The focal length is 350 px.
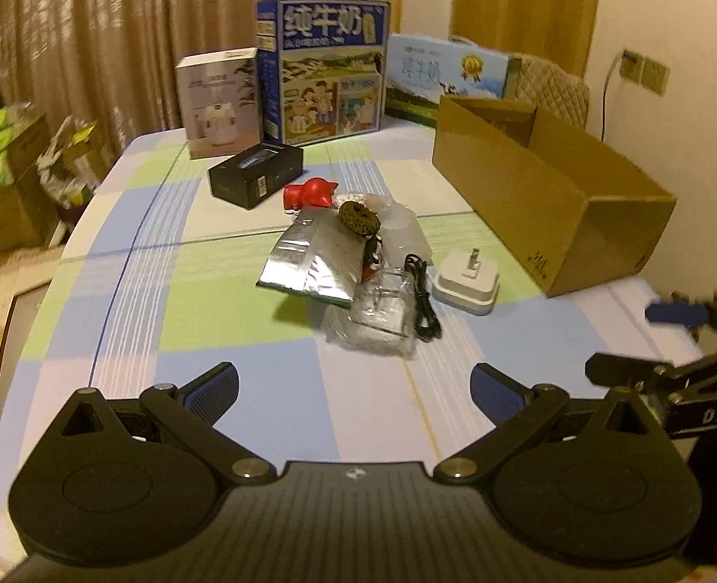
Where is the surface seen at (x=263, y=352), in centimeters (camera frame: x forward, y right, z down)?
(30.3, -8.3, 5.4)

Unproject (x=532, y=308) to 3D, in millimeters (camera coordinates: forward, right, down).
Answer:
(354, 190, 19)

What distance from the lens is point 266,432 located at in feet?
0.815

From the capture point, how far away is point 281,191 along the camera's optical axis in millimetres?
502

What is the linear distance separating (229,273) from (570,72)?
1.114 metres

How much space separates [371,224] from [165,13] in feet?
4.807

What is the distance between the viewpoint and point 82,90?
3.494 feet

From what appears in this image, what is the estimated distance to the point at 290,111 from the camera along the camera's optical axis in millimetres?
554

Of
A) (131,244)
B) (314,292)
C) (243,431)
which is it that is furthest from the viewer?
(131,244)

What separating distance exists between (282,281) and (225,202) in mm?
249

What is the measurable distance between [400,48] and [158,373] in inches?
29.98

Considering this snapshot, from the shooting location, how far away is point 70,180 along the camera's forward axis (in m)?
0.844

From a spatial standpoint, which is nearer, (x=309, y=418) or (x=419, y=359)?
(x=309, y=418)

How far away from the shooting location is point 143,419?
7.7 centimetres

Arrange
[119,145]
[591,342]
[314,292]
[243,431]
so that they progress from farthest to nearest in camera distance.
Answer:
[119,145], [591,342], [314,292], [243,431]

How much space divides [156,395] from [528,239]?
1.319ft

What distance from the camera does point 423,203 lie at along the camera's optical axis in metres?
0.496

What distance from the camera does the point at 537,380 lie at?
0.289 meters

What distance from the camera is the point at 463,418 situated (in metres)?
0.264

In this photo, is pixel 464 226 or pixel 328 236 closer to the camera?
pixel 328 236

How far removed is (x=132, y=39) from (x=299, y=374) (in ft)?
5.495

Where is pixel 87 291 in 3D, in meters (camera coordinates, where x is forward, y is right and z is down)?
(0.338, -0.327, 0.003)

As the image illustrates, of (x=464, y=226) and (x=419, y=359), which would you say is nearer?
(x=419, y=359)
